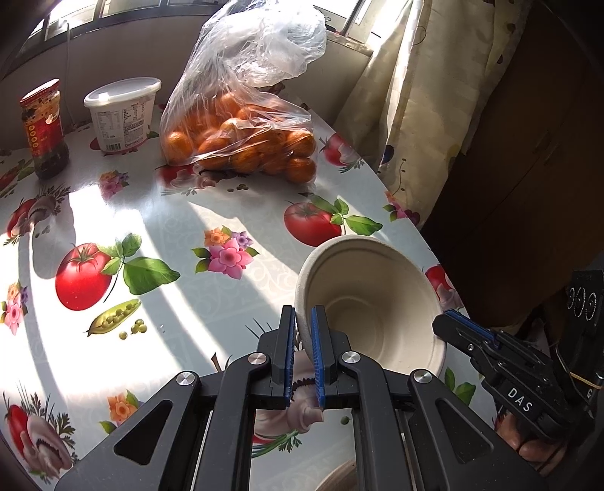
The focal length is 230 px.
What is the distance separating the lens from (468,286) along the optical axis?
0.792m

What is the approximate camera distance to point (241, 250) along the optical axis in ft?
0.688

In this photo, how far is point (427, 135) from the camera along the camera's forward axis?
35.2cm

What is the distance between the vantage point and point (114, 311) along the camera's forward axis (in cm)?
13.5

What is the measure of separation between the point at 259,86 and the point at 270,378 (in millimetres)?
275

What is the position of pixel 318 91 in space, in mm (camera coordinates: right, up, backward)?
(45, 407, -479)

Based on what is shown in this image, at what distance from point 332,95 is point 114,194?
54.9 cm

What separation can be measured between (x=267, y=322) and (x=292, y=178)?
18.5 cm

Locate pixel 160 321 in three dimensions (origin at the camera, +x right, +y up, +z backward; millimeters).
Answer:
(-106, -51, -148)

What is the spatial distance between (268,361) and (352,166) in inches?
12.48

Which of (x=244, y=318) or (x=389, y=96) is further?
(x=389, y=96)

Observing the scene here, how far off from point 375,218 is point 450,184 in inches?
26.81

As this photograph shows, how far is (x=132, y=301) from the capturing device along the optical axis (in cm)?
14.7

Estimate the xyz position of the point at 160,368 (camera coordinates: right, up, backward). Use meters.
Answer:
(-0.099, -0.081, -0.129)

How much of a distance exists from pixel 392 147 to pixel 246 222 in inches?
12.95

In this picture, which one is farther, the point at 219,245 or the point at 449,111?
the point at 449,111

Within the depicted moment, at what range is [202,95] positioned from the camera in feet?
0.678

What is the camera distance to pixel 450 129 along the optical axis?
32.8 centimetres

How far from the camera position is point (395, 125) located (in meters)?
0.362

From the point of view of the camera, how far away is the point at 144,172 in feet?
0.738

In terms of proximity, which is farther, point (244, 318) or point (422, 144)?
point (422, 144)

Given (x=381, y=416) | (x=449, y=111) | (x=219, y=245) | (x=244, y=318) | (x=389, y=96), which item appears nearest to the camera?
(x=381, y=416)

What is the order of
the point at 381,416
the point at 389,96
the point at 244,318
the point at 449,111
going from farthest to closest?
1. the point at 389,96
2. the point at 449,111
3. the point at 244,318
4. the point at 381,416
